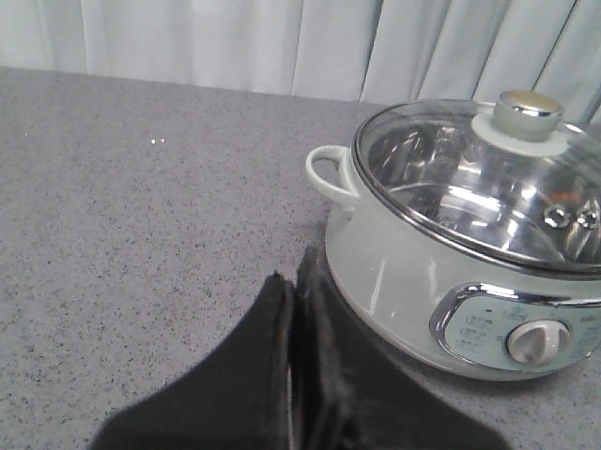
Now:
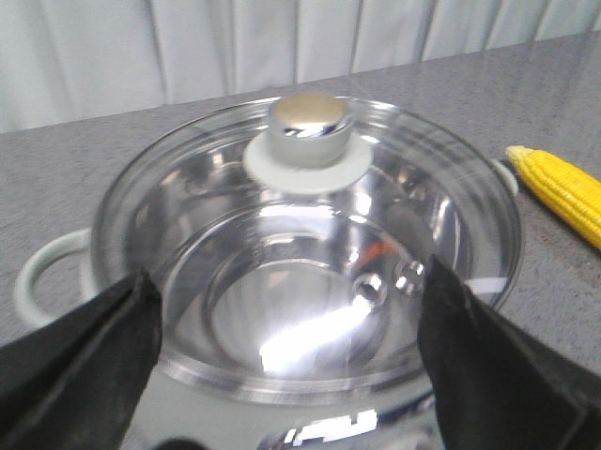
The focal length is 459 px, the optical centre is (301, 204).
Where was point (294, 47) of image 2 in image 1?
[476, 81]
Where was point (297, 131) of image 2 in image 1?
[521, 109]
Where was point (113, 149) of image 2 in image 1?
[315, 122]
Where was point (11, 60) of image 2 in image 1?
[267, 38]
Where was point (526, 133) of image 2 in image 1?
out of view
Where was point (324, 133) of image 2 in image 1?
[540, 115]
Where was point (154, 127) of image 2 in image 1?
[347, 115]
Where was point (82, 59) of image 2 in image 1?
[314, 50]
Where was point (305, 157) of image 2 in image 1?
[521, 128]
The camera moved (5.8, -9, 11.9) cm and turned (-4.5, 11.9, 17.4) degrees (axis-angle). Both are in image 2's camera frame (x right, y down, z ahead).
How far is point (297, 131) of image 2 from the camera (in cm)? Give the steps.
Match in image 1: (521, 109)
Lens distortion: small
Corrected for the turn = (521, 109) rotated by (4.5, -11.9, -17.4) degrees = (377, 33)
Parallax in y = 33 - 131 = -98 px
Pixels from centre = 33 - 204 = -171 px
Depth = (focal length × move down - pixels from centre × move ahead) / parallax = (459 × (-9) - (-171) × 11.9) / (-98) = (-4131 - (-2034.9)) / (-98) = -2096.1 / (-98) = 21.4 cm
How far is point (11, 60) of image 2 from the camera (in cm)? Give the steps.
Match in image 1: (267, 38)
Lens distortion: small
Corrected for the turn = (267, 38) rotated by (4.5, -11.9, -17.4) degrees = (108, 21)
Parallax in x = 108 - 11 = 97 px
Pixels from centre = 108 - 301 = -193 px
Depth = (focal length × move right - pixels from centre × move ahead) / parallax = (459 × 5.8 - (-193) × 11.9) / 97 = (2662.2 - (-2296.7)) / 97 = 4958.9 / 97 = 51.1 cm
